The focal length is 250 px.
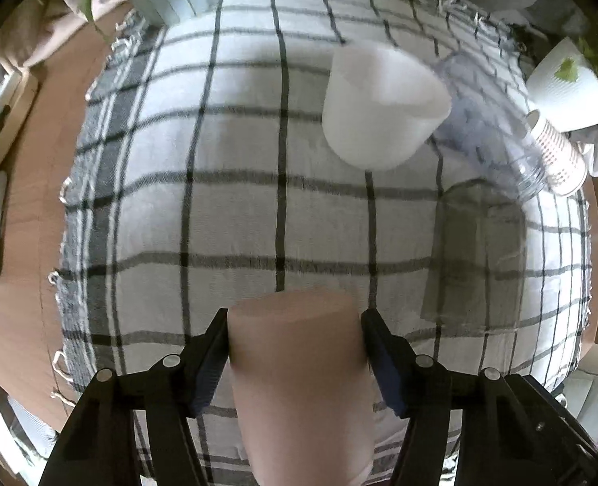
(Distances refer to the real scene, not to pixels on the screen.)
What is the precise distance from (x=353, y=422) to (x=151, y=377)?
0.274 feet

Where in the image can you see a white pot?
(566, 85)

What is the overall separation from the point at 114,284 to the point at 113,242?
0.096 ft

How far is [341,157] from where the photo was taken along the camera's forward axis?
152mm

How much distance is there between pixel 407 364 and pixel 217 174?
147 millimetres

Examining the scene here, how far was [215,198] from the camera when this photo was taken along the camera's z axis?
14.9cm

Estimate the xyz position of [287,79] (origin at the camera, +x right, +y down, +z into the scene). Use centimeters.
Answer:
(-0.8, -12.8, 16.2)

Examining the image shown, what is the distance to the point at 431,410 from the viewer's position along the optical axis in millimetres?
52

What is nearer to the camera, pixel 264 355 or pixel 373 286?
pixel 264 355

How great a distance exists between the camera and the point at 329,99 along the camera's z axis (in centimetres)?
12.1

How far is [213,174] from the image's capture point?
150 mm

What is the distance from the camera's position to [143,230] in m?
0.14

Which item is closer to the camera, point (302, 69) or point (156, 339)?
point (156, 339)

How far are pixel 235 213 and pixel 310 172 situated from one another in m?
0.06

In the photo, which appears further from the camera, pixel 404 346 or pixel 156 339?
pixel 156 339

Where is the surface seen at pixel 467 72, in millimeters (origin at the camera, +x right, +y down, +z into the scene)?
(199, -205, 189)

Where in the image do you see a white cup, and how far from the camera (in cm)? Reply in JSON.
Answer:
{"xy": [376, 106], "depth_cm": 9.3}

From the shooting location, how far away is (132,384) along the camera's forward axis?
6.2 centimetres

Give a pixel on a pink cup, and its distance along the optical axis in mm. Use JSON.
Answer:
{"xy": [300, 384], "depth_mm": 83}

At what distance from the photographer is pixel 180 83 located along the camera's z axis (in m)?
0.15
